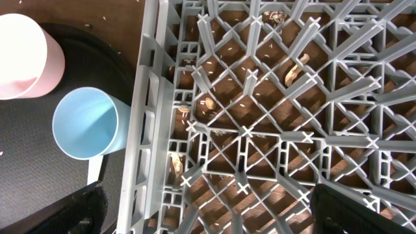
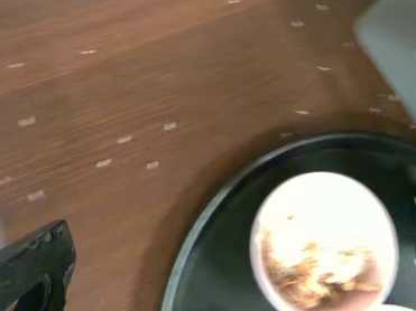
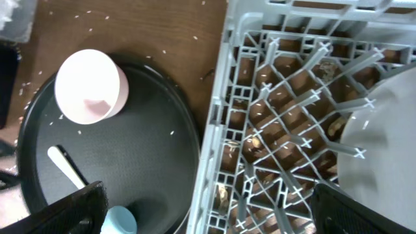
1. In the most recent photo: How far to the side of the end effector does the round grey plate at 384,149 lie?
Right: 20.3 centimetres.
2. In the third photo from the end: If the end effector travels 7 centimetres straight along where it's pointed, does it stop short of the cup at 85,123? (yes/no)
Yes.
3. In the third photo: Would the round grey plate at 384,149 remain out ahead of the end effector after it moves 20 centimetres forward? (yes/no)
No.
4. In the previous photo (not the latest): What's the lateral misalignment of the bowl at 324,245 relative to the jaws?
Right: 6.4 centimetres.
